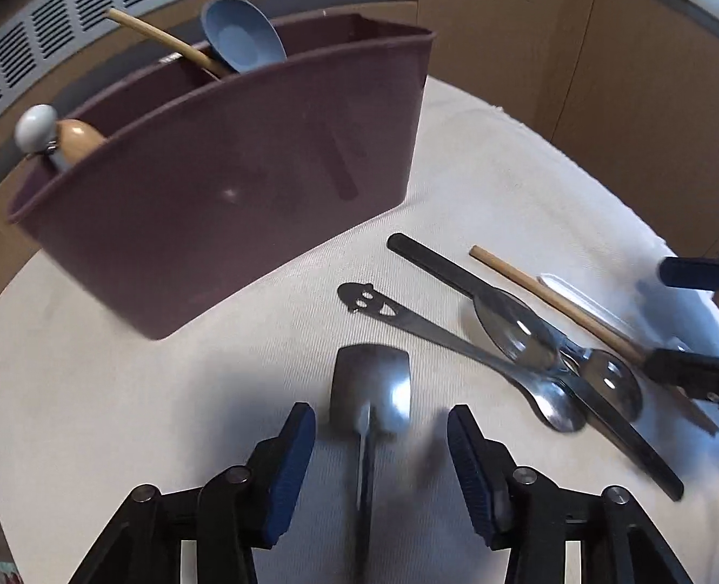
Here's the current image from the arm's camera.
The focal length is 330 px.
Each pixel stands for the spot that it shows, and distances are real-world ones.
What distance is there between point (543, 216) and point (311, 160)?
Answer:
~149 mm
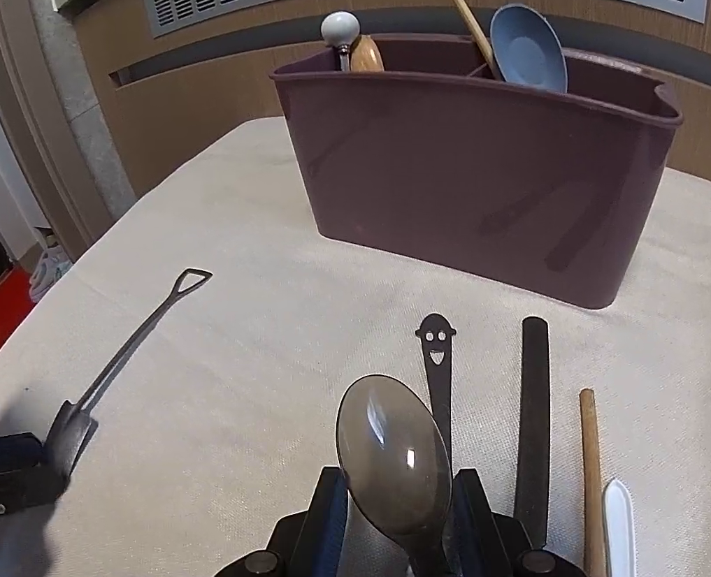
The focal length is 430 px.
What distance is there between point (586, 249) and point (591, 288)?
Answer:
~23 mm
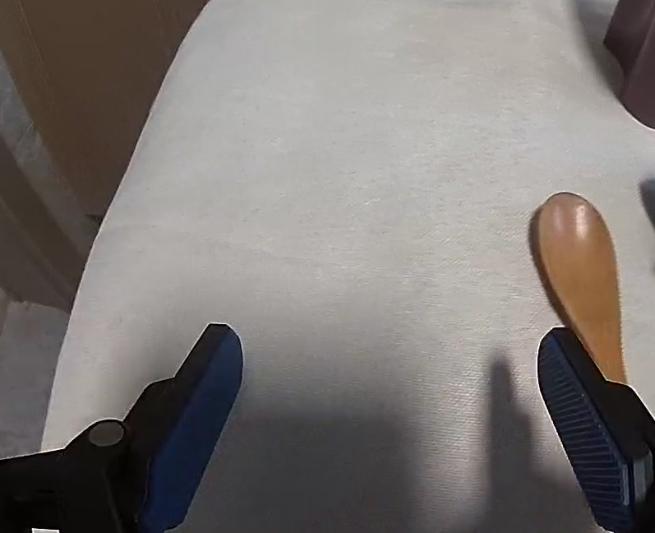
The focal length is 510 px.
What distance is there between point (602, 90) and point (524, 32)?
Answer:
~56 mm
